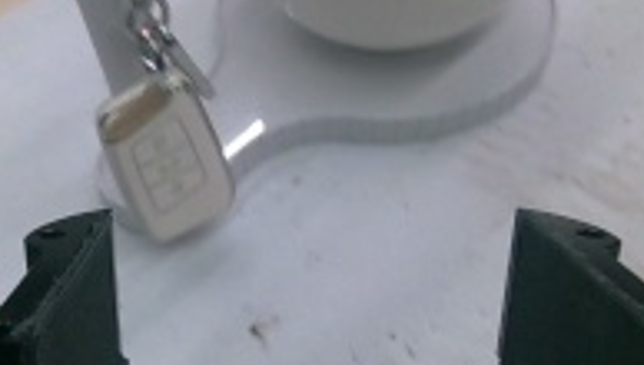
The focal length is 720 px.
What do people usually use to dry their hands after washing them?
A towel

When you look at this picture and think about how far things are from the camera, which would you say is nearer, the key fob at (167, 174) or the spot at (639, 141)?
The key fob at (167, 174).

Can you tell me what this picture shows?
A pale key fob on a metal ring rests against a white curvy-edged base on a scuffed white surface, with two dark gripper jaws in the foreground.

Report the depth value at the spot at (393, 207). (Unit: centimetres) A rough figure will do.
31 cm.

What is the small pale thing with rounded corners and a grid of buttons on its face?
A key fob

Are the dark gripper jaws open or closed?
Open

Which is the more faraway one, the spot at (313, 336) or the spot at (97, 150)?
The spot at (97, 150).

